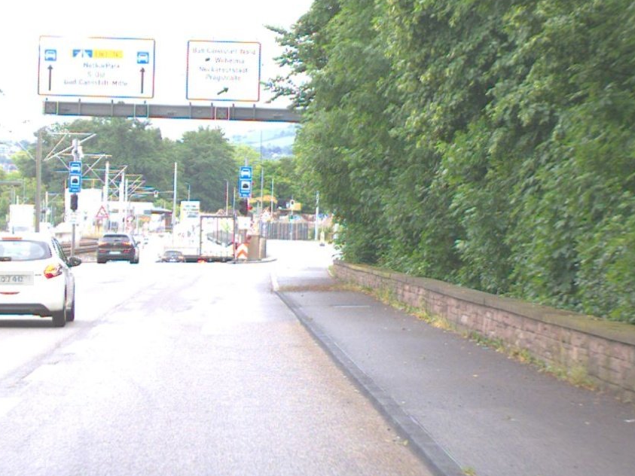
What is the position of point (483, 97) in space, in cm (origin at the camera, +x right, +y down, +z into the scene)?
(219, -184, 3414)

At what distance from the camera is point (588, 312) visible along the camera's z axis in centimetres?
2557

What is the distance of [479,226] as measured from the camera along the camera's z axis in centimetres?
4956

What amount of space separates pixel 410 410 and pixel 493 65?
1420 centimetres

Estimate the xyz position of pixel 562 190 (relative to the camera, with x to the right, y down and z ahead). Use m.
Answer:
(3.17, -0.62, 33.60)

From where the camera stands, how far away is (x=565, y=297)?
3030 centimetres

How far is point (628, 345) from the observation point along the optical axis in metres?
22.8

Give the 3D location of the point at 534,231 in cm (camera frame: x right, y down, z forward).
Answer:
(296, -9, 3522)

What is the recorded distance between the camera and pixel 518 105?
111 ft

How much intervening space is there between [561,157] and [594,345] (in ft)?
29.0

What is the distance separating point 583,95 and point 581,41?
1.85 metres

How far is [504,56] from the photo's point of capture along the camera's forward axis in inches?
1346

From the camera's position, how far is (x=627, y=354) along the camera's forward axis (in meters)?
22.7

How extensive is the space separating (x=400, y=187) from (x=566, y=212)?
31.0 metres

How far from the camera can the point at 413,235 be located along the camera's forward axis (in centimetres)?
5898

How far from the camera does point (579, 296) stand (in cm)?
2893

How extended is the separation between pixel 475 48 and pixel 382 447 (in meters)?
16.9
